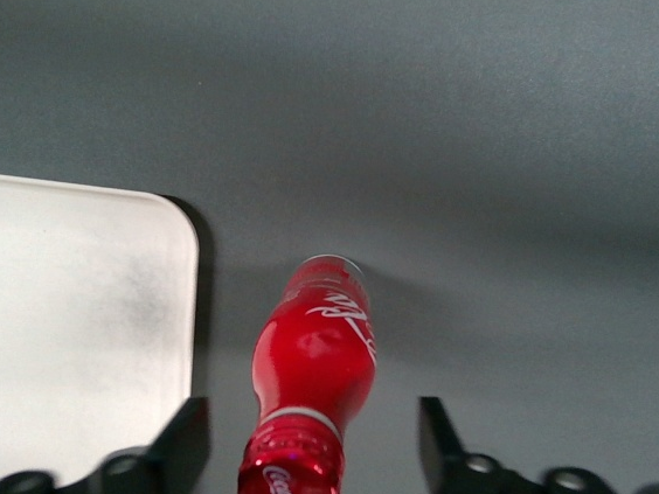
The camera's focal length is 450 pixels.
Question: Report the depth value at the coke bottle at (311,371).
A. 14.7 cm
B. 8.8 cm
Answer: A. 14.7 cm

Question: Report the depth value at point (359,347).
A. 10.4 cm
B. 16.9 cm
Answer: B. 16.9 cm

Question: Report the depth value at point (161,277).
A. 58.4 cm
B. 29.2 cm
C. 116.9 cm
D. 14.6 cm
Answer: B. 29.2 cm

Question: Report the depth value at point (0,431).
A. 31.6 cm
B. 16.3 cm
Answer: A. 31.6 cm

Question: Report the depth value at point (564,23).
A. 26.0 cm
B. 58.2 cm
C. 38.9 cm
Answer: A. 26.0 cm

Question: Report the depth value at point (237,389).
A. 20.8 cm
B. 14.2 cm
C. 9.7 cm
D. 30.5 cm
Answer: D. 30.5 cm

